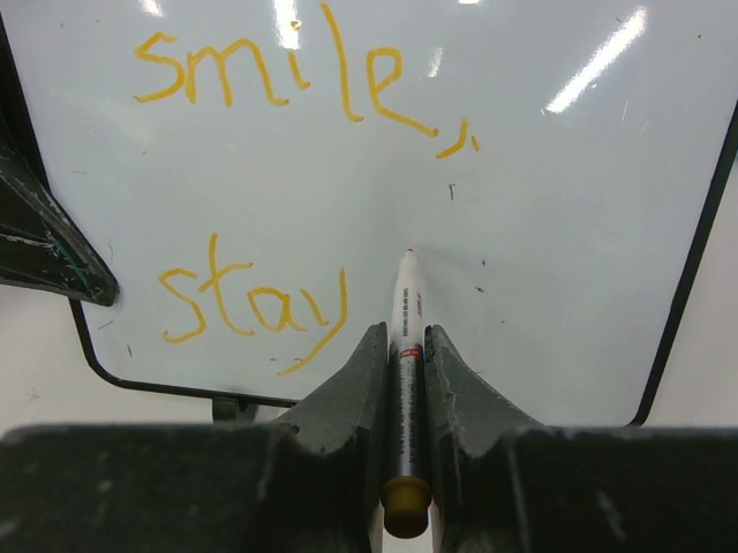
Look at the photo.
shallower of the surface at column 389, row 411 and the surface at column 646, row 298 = surface at column 389, row 411
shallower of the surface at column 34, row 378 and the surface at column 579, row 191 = surface at column 579, row 191
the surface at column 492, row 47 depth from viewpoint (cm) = 18.9
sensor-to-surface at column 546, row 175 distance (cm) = 20.6
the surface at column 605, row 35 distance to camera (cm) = 18.0
